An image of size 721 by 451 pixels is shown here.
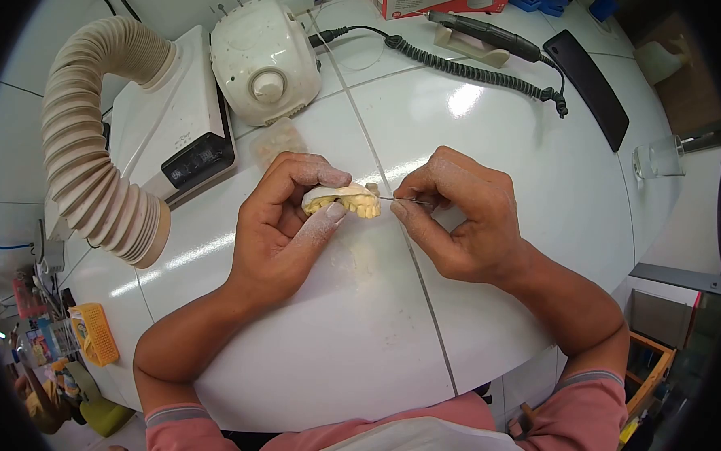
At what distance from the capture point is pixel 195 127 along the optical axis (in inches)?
7.36

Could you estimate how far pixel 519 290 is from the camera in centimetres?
19.0

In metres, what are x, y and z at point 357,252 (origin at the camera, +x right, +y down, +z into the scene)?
(-0.003, 0.028, 0.250)

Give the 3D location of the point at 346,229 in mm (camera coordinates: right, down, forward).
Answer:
(-14, 4, 250)

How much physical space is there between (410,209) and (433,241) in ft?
0.099

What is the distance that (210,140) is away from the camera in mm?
191

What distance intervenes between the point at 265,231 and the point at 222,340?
16.7 centimetres

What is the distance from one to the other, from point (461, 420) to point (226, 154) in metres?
0.380

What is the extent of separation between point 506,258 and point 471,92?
19.2 cm

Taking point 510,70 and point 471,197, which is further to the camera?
point 510,70

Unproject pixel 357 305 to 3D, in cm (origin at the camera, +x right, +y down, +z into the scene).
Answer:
(-0.3, 8.4, 25.2)

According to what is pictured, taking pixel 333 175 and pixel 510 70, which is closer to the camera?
pixel 333 175

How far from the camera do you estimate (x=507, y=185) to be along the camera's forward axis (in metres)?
0.164

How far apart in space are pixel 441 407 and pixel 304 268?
25.0 cm

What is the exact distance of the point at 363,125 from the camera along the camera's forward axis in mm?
246

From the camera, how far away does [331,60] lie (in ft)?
0.806

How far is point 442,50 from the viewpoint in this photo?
9.41 inches

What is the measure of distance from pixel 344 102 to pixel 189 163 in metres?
0.174

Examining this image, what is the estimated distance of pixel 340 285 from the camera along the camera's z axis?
25.0cm

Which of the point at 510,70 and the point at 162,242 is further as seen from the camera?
the point at 510,70

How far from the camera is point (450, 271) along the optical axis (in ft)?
0.592
